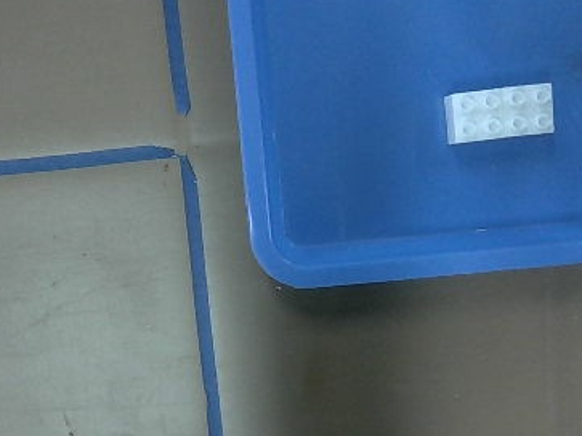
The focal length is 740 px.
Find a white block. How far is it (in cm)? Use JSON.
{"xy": [515, 111], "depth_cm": 48.5}
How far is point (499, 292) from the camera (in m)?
0.517
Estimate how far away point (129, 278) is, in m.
0.518
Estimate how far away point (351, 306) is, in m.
0.519
